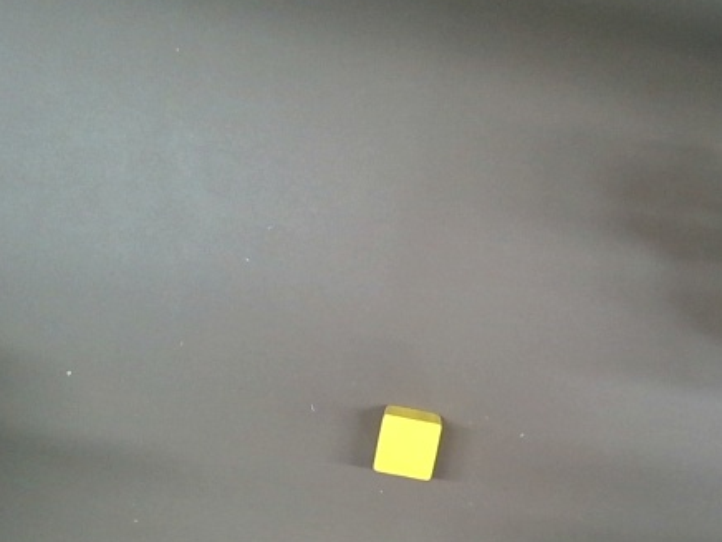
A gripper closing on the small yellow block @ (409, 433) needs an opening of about 5.0 cm.
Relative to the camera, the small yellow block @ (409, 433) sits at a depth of 53.5 cm.
